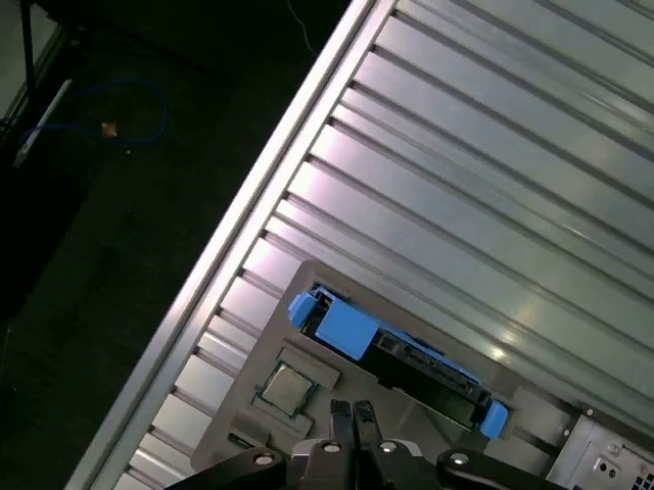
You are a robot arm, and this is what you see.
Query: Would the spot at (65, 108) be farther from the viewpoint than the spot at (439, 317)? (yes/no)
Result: Yes.
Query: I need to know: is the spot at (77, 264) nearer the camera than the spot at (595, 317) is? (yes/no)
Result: No.
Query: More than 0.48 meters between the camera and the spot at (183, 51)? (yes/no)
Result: Yes.
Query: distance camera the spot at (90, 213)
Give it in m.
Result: 1.146 meters.
